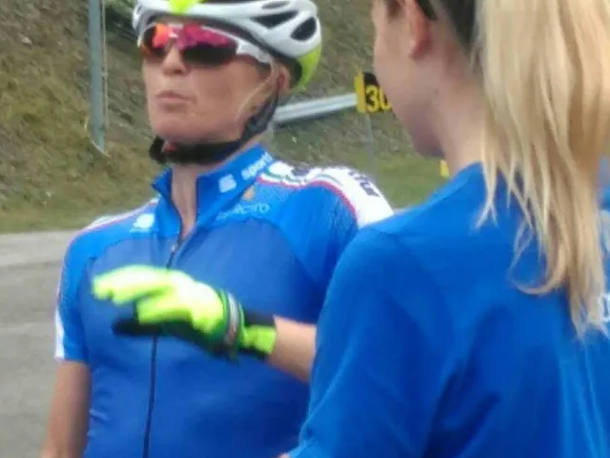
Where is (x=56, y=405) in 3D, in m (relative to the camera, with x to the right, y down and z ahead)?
(-0.44, 0.31, 3.09)

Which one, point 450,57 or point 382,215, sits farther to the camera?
point 382,215

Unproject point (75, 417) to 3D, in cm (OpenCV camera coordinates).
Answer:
(-40, 33, 307)

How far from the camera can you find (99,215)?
750 inches

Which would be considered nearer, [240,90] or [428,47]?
[428,47]

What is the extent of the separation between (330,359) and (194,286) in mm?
436

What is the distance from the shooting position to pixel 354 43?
2912cm

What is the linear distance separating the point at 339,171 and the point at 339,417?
109 cm

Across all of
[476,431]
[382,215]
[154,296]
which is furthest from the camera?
[382,215]

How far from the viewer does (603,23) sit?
2030mm

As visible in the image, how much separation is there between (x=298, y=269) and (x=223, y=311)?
0.50 meters

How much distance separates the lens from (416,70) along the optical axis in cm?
208

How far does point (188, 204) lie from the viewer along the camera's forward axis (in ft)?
9.87

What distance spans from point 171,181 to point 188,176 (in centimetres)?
6

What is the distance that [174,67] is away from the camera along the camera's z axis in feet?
9.84

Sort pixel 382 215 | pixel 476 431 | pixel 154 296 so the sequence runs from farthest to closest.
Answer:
pixel 382 215 → pixel 154 296 → pixel 476 431

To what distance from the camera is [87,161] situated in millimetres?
21991

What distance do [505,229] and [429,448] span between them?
0.86ft

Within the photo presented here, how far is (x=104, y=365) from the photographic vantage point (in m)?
2.92

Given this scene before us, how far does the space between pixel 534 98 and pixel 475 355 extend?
30cm

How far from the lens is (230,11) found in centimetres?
302

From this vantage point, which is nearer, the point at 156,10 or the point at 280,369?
the point at 280,369

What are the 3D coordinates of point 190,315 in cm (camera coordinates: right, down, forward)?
(-15, 11, 232)
